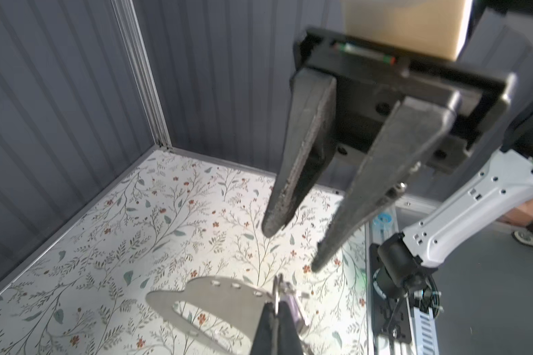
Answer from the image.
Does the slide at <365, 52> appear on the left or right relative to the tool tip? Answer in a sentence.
In this image, the slide at <365, 52> sits on the gripper's right.

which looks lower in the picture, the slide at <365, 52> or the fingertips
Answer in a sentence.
In the picture, the fingertips appear lower than the slide at <365, 52>.

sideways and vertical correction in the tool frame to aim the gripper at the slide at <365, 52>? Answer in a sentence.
The alignment correction needed for the slide at <365, 52> in the gripper's frame is 0.04 meters to the right and 0.09 meters up.

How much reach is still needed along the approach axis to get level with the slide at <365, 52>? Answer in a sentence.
For the fingertips to be even with the slide at <365, 52>, the arm must advance 0.06 meters.

